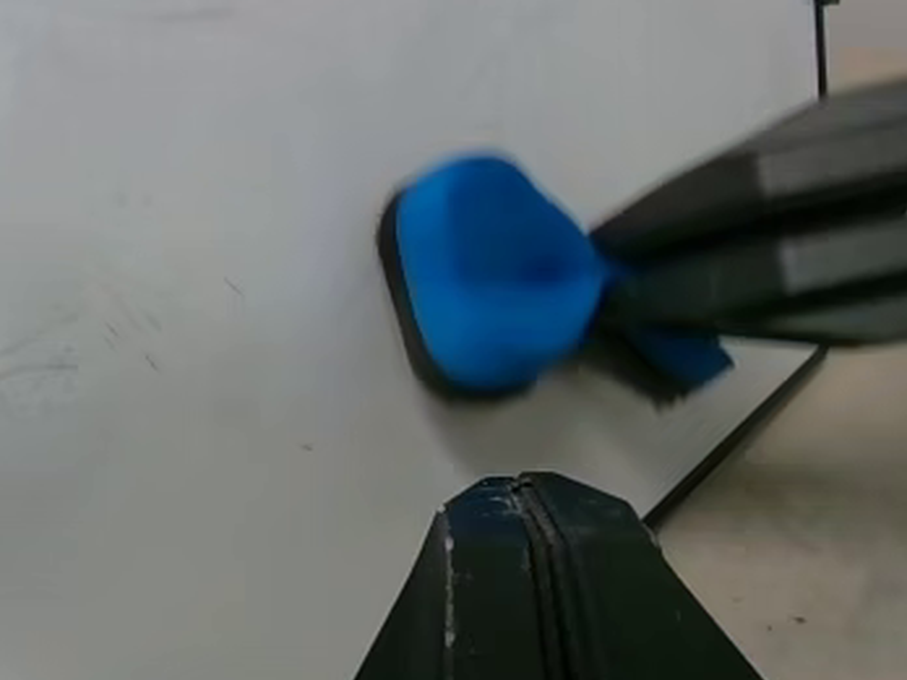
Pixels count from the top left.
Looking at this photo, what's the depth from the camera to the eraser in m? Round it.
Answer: 0.14 metres
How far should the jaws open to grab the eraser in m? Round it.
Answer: 0.03 metres
